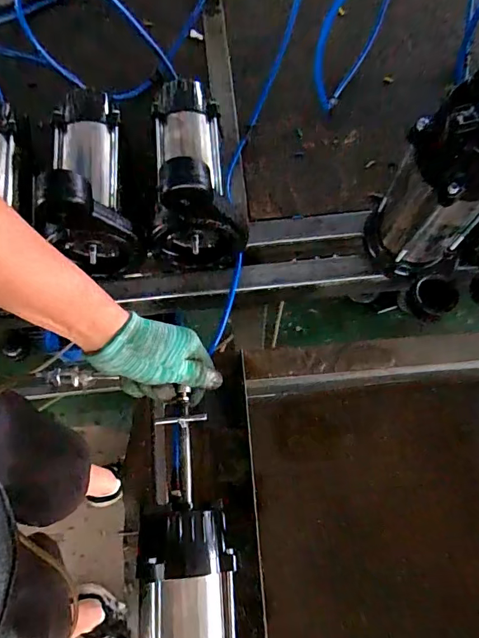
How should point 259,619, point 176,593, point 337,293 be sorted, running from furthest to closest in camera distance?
point 337,293, point 259,619, point 176,593

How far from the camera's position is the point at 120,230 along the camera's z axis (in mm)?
517

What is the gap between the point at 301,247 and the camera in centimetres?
62.9

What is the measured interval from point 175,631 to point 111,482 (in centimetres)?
79.2

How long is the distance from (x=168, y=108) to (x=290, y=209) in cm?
20.3

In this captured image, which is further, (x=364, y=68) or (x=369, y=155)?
(x=364, y=68)

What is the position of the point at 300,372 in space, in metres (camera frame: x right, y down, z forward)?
(0.077, 0.067, 0.541)

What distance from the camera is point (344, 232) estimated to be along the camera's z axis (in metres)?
0.616

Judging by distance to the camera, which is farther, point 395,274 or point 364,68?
point 364,68

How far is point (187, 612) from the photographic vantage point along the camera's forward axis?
38.4 centimetres

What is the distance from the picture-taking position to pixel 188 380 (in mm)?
457

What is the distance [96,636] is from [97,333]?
3.187 ft

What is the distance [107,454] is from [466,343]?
1029 mm

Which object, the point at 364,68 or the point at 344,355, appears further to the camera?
the point at 364,68

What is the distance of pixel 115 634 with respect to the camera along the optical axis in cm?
100.7

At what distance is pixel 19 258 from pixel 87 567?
1.095 m

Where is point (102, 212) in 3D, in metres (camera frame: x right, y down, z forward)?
(-0.149, -0.114, 0.495)

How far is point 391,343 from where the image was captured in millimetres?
555

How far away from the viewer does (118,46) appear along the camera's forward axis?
0.828 meters

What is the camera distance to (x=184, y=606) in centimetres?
38.5

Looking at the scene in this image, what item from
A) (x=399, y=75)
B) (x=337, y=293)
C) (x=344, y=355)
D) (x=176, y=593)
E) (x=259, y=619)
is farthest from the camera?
(x=399, y=75)

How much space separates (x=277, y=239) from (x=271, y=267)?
0.154ft

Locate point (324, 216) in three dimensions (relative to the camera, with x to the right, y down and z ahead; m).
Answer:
(0.118, -0.140, 0.622)
